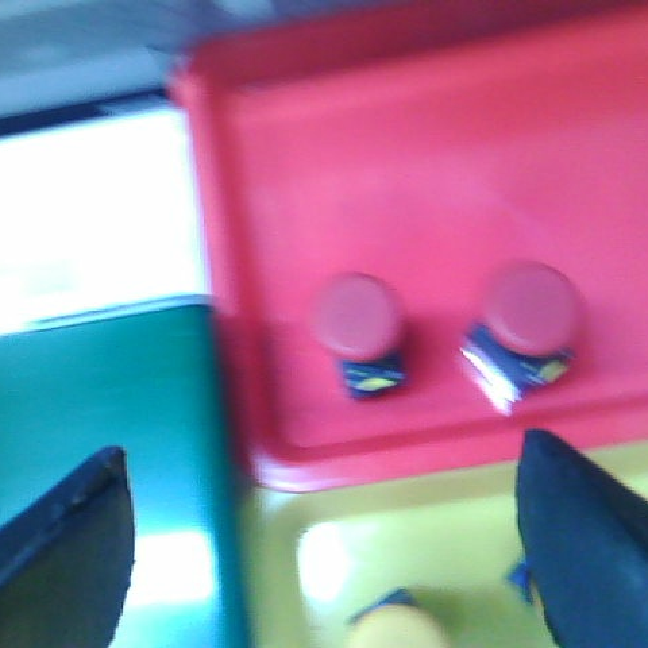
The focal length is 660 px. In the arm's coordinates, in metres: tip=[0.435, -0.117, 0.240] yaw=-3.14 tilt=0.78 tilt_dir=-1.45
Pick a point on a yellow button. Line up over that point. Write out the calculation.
Yellow button: pixel (392, 627)
Spot straight below the gripper: (389, 559)
Error right in the picture ~ 0.003 m
Error up in the picture ~ -0.025 m
Picture right, in the arm's axes = (cos(yaw), sin(yaw)) = (cos(-3.14), sin(-3.14)) = (-1.000, -0.002)
Picture up, in the arm's axes = (-sin(yaw), cos(yaw)) = (0.002, -1.000)
Move = error right * picture right + error up * picture up = 0.003 * (-1.000, -0.002) + (-0.025) * (0.002, -1.000) = (-0.003, 0.025) m
Target = tip + move = (0.435, -0.117) + (-0.003, 0.025) = (0.432, -0.092) m
Distance to move = sqrt((-0.003)**2 + 0.025**2) = 0.025 m
Already lined up (within 0.02 m)? 0.025 >= 0.02, so no
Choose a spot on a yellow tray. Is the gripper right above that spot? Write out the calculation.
Yellow tray: pixel (436, 536)
Spot straight below the gripper: (389, 559)
Error right in the picture ~ 0.023 m
Error up in the picture ~ 0.010 m
Picture right, in the arm's axes = (cos(yaw), sin(yaw)) = (cos(-3.14), sin(-3.14)) = (-1.000, -0.002)
Picture up, in the arm's axes = (-sin(yaw), cos(yaw)) = (0.002, -1.000)
Move = error right * picture right + error up * picture up = 0.023 * (-1.000, -0.002) + 0.010 * (0.002, -1.000) = (-0.023, -0.010) m
Target = tip + move = (0.435, -0.117) + (-0.023, -0.010) = (0.412, -0.127) m
Distance to move = sqrt((-0.023)**2 + (-0.010)**2) = 0.025 m
Lined up (within 0.02 m)? 0.025 >= 0.02, so no
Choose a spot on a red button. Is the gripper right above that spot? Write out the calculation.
Red button: pixel (358, 324)
Spot straight below the gripper: (389, 559)
Error right in the picture ~ -0.004 m
Error up in the picture ~ 0.085 m
Picture right, in the arm's axes = (cos(yaw), sin(yaw)) = (cos(-3.14), sin(-3.14)) = (-1.000, -0.002)
Picture up, in the arm's axes = (-sin(yaw), cos(yaw)) = (0.002, -1.000)
Move = error right * picture right + error up * picture up = -0.004 * (-1.000, -0.002) + 0.085 * (0.002, -1.000) = (0.004, -0.085) m
Target = tip + move = (0.435, -0.117) + (0.004, -0.085) = (0.439, -0.202) m
Distance to move = sqrt(0.004**2 + (-0.085)**2) = 0.085 m
Lined up (within 0.02 m)? 0.085 >= 0.02, so no
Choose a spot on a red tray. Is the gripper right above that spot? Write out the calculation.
Red tray: pixel (421, 145)
Spot straight below the gripper: (389, 559)
Error right in the picture ~ 0.032 m
Error up in the picture ~ 0.222 m
Picture right, in the arm's axes = (cos(yaw), sin(yaw)) = (cos(-3.14), sin(-3.14)) = (-1.000, -0.002)
Picture up, in the arm's axes = (-sin(yaw), cos(yaw)) = (0.002, -1.000)
Move = error right * picture right + error up * picture up = 0.032 * (-1.000, -0.002) + 0.222 * (0.002, -1.000) = (-0.032, -0.222) m
Target = tip + move = (0.435, -0.117) + (-0.032, -0.222) = (0.403, -0.339) m
Distance to move = sqrt((-0.032)**2 + (-0.222)**2) = 0.224 m
Lined up (within 0.02 m)? 0.224 >= 0.02, so no
